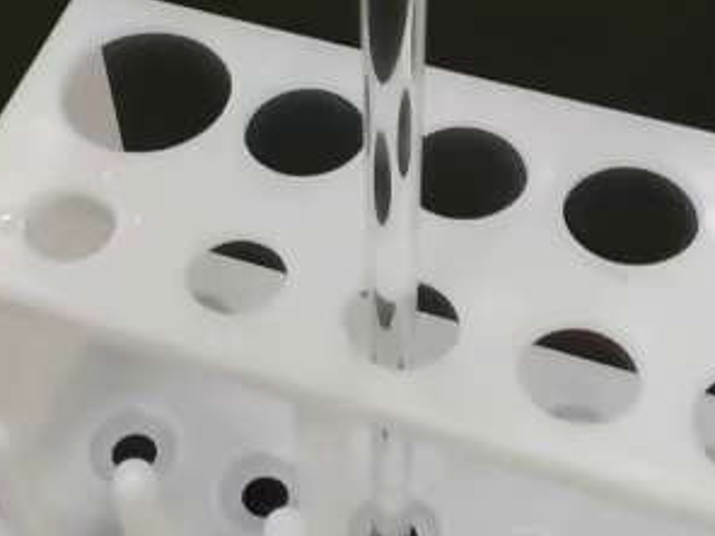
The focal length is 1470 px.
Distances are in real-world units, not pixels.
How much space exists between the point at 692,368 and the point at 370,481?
0.075 meters

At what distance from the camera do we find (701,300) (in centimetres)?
23.6

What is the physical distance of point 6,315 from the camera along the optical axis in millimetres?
259

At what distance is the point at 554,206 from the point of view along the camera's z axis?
24.7cm

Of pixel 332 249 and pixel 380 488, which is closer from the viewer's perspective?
pixel 332 249

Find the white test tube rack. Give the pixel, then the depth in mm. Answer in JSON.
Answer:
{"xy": [605, 433], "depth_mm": 223}

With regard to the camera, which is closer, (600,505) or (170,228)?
(170,228)

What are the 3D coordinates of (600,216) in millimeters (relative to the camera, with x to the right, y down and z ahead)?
(57, -12, 352)

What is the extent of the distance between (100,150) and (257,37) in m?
0.038

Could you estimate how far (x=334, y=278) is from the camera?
0.783ft

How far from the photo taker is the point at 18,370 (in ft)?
0.926

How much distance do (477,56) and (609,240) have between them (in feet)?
0.217

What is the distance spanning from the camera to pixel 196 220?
24.6 centimetres

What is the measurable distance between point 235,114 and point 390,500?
0.269ft

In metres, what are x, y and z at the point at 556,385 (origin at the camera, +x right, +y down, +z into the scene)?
(0.043, 0.025, 0.322)

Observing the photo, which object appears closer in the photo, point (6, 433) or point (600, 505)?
point (6, 433)

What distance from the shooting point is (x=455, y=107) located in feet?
0.855

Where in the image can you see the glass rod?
(390, 119)

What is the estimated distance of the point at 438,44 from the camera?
38.8 cm
